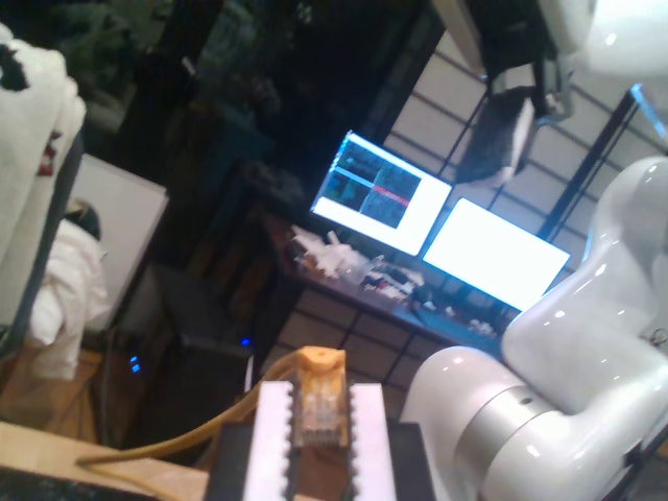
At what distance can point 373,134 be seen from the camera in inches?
84.56

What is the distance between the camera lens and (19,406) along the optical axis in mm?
1823

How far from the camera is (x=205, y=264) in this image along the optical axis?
7.477 ft

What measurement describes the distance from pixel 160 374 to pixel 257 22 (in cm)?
119.1

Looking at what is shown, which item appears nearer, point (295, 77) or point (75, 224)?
point (75, 224)

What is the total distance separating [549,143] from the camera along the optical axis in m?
2.065

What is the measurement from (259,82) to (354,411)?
214.9 cm

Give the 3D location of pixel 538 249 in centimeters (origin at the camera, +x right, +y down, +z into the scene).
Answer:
(65.6, -1.7, 206.9)

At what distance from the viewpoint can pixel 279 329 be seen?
1701 millimetres

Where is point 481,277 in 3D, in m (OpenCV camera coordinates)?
(0.475, 0.071, 2.067)

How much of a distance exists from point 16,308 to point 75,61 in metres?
1.306

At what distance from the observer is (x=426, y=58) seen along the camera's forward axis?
1948 millimetres

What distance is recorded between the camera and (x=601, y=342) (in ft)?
1.674

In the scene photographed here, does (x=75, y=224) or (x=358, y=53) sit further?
(x=358, y=53)

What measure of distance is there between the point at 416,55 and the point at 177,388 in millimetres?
1227

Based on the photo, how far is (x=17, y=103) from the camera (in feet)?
3.088

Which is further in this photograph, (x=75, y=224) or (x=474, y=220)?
(x=474, y=220)

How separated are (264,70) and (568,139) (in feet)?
3.367

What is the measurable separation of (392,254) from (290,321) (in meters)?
0.425

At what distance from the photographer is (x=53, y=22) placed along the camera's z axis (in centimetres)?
209.1

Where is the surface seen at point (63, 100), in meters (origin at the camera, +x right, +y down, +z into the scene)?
(-0.416, -0.236, 0.982)

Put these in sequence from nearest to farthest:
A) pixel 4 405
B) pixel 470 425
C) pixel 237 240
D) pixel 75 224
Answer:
pixel 470 425
pixel 75 224
pixel 4 405
pixel 237 240

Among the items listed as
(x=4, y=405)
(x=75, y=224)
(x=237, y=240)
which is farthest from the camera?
(x=237, y=240)
